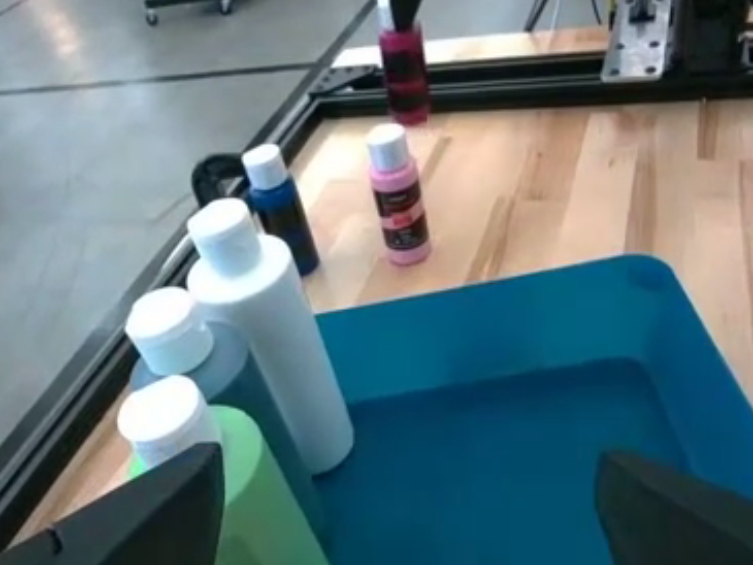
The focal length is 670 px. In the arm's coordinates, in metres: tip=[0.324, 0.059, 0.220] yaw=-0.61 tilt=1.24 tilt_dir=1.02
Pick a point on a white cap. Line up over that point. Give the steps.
White cap: at (168, 330)
Going straight down, the gripper lands: below the picture
Gap right in the picture ≈ -0.087 m
Gap up in the picture ≈ 0.119 m
Picture right, in the arm's axes = (cos(yaw), sin(yaw)) = (cos(-0.61), sin(-0.61)) = (0.820, -0.573)
Picture up, in the arm's axes = (-sin(yaw), cos(yaw)) = (0.573, 0.820)
Move = gap right · picture right + gap up · picture up = -0.087 · (0.820, -0.573) + 0.119 · (0.573, 0.820) = (-0.003, 0.147) m
Goal = tip + move = (0.324, 0.059) + (-0.003, 0.147) = (0.321, 0.206) m
Distance to move = √((-0.003)² + 0.147²) = 0.147 m
Lined up before moving (within 0.02 m)? 0.147 ≥ 0.02, so no
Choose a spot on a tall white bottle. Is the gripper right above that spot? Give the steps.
Tall white bottle: at (246, 287)
Going straight down, the gripper lands: below the picture
Gap right in the picture ≈ -0.069 m
Gap up in the picture ≈ 0.170 m
Picture right, in the arm's axes = (cos(yaw), sin(yaw)) = (cos(-0.61), sin(-0.61)) = (0.820, -0.573)
Picture up, in the arm's axes = (-sin(yaw), cos(yaw)) = (0.573, 0.820)
Move = gap right · picture right + gap up · picture up = -0.069 · (0.820, -0.573) + 0.170 · (0.573, 0.820) = (0.041, 0.179) m
Goal = tip + move = (0.324, 0.059) + (0.041, 0.179) = (0.365, 0.238) m
Distance to move = √(0.041² + 0.179²) = 0.184 m
Lined up (within 0.02 m)? 0.184 ≥ 0.02, so no
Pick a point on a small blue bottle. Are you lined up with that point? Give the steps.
Small blue bottle: at (273, 194)
Going straight down, the gripper lands: below the picture
Gap right in the picture ≈ -0.089 m
Gap up in the picture ≈ 0.368 m
Picture right, in the arm's axes = (cos(yaw), sin(yaw)) = (cos(-0.61), sin(-0.61)) = (0.820, -0.573)
Picture up, in the arm's axes = (-sin(yaw), cos(yaw)) = (0.573, 0.820)
Move = gap right · picture right + gap up · picture up = -0.089 · (0.820, -0.573) + 0.368 · (0.573, 0.820) = (0.138, 0.353) m
Goal = tip + move = (0.324, 0.059) + (0.138, 0.353) = (0.462, 0.412) m
Distance to move = √(0.138² + 0.353²) = 0.379 m
Lined up (within 0.02 m)? 0.379 ≥ 0.02, so no
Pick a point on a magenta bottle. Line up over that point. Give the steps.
Magenta bottle: at (397, 186)
Going straight down, the gripper lands: below the picture
Gap right in the picture ≈ -0.001 m
Gap up in the picture ≈ 0.356 m
Picture right, in the arm's axes = (cos(yaw), sin(yaw)) = (cos(-0.61), sin(-0.61)) = (0.820, -0.573)
Picture up, in the arm's axes = (-sin(yaw), cos(yaw)) = (0.573, 0.820)
Move = gap right · picture right + gap up · picture up = -0.001 · (0.820, -0.573) + 0.356 · (0.573, 0.820) = (0.203, 0.292) m
Goal = tip + move = (0.324, 0.059) + (0.203, 0.292) = (0.527, 0.351) m
Distance to move = √(0.203² + 0.292²) = 0.356 m
Lined up before moving (within 0.02 m)? 0.356 ≥ 0.02, so no
